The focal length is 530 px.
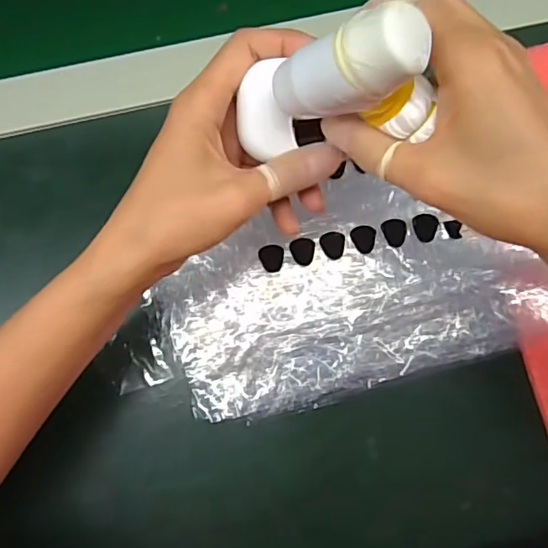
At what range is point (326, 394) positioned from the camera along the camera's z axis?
1.097 ft

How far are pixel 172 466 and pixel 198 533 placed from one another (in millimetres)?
41

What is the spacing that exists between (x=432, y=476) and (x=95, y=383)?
21.5 cm

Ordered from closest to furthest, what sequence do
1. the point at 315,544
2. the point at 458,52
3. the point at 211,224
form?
the point at 458,52 < the point at 211,224 < the point at 315,544

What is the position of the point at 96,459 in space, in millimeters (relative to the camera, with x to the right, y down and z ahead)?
(-109, 112, 333)

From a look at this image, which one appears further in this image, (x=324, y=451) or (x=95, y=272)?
(x=324, y=451)

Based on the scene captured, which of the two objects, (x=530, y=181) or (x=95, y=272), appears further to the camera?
(x=95, y=272)

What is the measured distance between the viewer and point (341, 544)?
12.58 inches

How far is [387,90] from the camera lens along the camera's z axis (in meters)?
0.17

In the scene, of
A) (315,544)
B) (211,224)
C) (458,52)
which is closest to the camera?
(458,52)

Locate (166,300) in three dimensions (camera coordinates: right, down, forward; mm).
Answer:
(-68, 16, 340)

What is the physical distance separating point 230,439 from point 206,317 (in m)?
0.08

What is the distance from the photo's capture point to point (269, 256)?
334 mm

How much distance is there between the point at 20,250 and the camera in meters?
0.36

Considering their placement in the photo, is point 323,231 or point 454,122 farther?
point 323,231

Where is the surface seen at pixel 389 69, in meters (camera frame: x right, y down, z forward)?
(0.037, -0.066, 0.165)

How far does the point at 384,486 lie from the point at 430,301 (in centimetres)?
11.5

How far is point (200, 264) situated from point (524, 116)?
0.698ft

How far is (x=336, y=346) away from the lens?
1.097ft

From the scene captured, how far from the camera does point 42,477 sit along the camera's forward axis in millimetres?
330

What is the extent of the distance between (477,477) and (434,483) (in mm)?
27

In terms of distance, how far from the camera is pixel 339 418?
0.33 metres

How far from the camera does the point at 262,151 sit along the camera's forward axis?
0.764 ft
